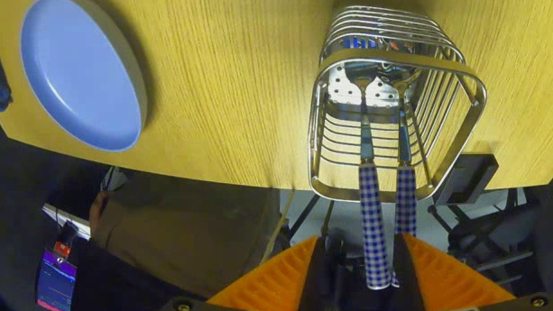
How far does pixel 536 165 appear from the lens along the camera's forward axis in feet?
0.812

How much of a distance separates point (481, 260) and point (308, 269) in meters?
0.998

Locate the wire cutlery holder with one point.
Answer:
(397,103)

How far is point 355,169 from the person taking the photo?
0.318m

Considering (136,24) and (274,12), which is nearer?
(274,12)

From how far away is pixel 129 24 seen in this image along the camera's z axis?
22.3 centimetres

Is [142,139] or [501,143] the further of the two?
[142,139]

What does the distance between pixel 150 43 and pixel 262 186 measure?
0.225 meters

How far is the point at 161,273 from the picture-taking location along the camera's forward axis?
0.374 metres

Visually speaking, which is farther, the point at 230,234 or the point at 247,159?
the point at 230,234

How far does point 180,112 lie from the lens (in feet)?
0.963

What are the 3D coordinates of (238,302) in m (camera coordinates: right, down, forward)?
(-0.018, 0.061, 0.095)

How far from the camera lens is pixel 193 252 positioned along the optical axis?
42.2cm

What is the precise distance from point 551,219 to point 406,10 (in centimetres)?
106.3

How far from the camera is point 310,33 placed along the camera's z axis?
196 millimetres

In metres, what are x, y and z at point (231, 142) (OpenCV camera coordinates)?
(-0.049, -0.014, 0.314)

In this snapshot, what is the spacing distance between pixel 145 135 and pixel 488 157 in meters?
0.392

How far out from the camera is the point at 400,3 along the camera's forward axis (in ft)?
0.523
